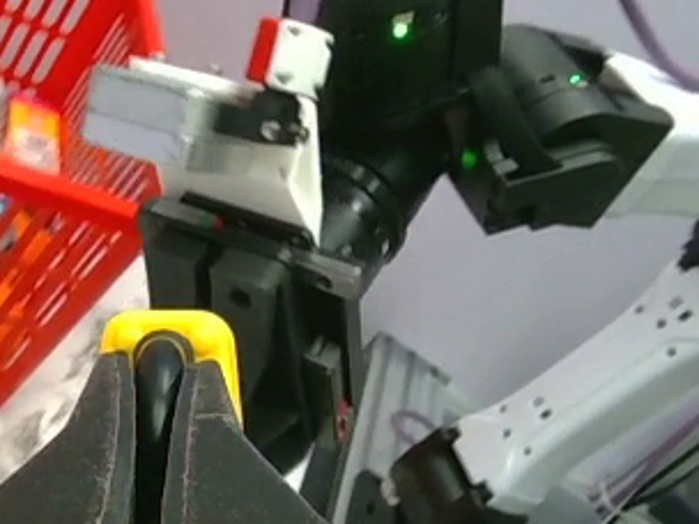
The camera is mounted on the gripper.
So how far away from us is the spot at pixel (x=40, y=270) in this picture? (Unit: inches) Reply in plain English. Measured from the camera, the spot at pixel (x=40, y=270) is 19.1 inches away.
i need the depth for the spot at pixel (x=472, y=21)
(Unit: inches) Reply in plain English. Measured from the camera, the spot at pixel (x=472, y=21) is 12.7 inches away.
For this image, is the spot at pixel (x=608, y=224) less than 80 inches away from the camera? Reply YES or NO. YES.
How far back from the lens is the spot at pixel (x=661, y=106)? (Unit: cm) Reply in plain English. The distance between the lens and the spot at pixel (x=661, y=106) is 39.2 centimetres.
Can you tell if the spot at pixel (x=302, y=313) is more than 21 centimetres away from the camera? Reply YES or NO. YES.
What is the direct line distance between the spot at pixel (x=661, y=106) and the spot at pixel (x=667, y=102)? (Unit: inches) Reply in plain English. The direct distance between the spot at pixel (x=661, y=106) and the spot at pixel (x=667, y=102) works out to 0.8 inches.
